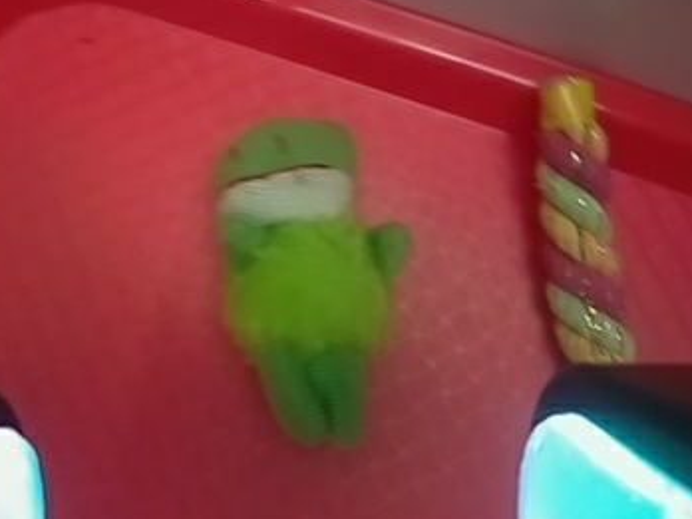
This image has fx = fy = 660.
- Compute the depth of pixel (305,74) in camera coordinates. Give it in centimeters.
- 20.9 centimeters
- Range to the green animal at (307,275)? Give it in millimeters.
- 180 millimeters
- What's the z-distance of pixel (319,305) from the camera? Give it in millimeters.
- 180 millimeters
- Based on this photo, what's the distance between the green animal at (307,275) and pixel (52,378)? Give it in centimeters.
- 8.3 centimeters
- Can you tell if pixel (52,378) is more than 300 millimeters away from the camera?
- no
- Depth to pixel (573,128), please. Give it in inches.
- 7.8 inches
